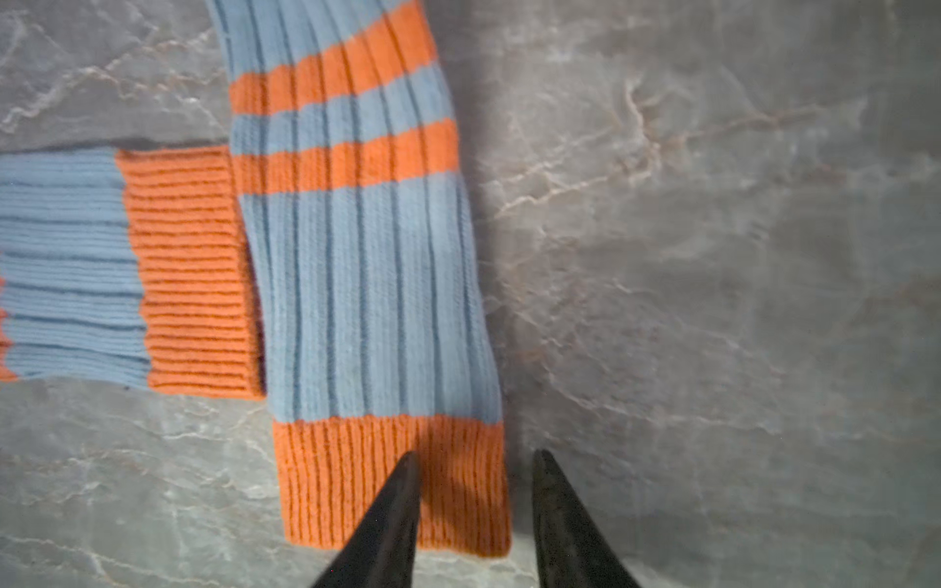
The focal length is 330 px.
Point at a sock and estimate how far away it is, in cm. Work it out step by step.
Position in the image: (380, 370)
Opposite edges: (259, 291), (475, 259)
Span in the image = √((475 − 259)² + (291 − 259)²) = 218 px
Real span ≈ 6.4 cm
Distance = focal length × real span / span in the image = 330 × 6.4 / 218 = 9.7 cm
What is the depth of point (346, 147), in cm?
8.8
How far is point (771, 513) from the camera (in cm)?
8.6
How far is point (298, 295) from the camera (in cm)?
9.4
